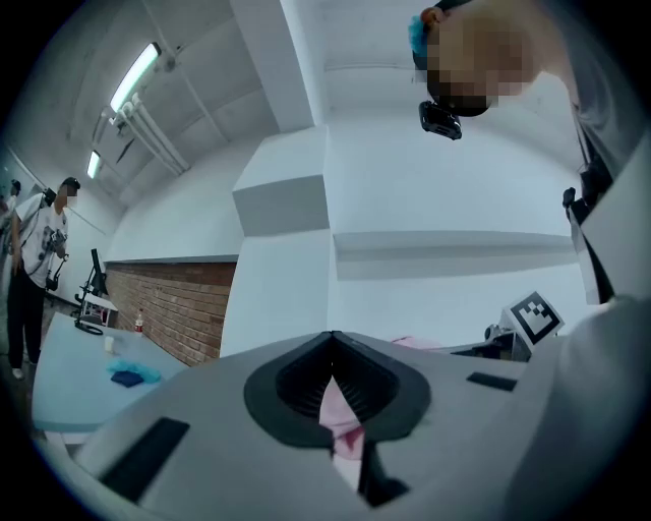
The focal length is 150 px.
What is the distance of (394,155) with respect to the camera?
76.5 cm

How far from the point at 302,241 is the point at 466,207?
2.495 ft

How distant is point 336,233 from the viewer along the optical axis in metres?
0.604

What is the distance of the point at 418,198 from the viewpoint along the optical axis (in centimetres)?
60.8

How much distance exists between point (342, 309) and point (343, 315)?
0.026 meters

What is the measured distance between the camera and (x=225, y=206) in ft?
2.910

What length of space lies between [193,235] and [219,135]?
160.5cm

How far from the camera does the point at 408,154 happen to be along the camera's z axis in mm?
756

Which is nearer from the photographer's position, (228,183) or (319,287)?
(319,287)

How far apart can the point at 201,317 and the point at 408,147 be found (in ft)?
5.428

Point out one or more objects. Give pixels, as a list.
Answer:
- person (30, 265)

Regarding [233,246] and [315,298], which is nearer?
[315,298]

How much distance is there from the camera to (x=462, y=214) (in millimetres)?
541

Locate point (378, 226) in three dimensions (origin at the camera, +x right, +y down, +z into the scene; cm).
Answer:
(20.1, -12.4, 58.3)

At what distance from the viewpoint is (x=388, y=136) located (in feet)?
2.845

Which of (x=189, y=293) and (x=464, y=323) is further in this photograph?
(x=189, y=293)

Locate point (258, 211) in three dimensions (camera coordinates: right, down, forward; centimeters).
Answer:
(-28.7, -19.4, 59.2)

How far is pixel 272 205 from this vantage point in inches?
22.53
